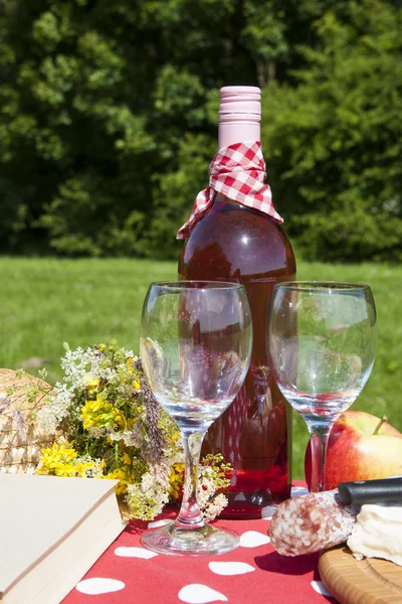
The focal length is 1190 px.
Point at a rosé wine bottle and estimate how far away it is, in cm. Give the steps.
Pixel: (257, 271)
Endpoints: (230, 87), (257, 515)
Size in pixels = sqrt((257 - 230)^2 + (515 - 87)^2) = 429 px
True size ≈ 30.0 cm
Distance = focal length * true size / size in pixels = 1190 * 30.0 / 429 = 83.2 cm
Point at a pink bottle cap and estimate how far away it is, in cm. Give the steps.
Pixel: (239, 115)
Endpoints: (233, 143), (244, 86)
Size in pixels = sqrt((244 - 233)^2 + (143 - 86)^2) = 58 px
True size ≈ 4.1 cm
Distance = focal length * true size / size in pixels = 1190 * 4.1 / 58 = 84.1 cm
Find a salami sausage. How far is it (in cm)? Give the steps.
Pixel: (311, 523)
Endpoints: (269, 536), (359, 508)
Size in pixels = sqrt((359 - 269)^2 + (536 - 508)^2) = 94 px
True size ≈ 5.6 cm
Distance = focal length * true size / size in pixels = 1190 * 5.6 / 94 = 70.9 cm
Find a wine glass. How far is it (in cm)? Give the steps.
Pixel: (195, 386)
Endpoints: (189, 555), (197, 283)
Size in pixels = sqrt((197 - 189)^2 + (555 - 283)^2) = 272 px
True size ≈ 16.7 cm
Distance = focal length * true size / size in pixels = 1190 * 16.7 / 272 = 73.1 cm
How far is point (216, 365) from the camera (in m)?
0.729
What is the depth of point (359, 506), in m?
0.721
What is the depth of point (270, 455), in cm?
83.5
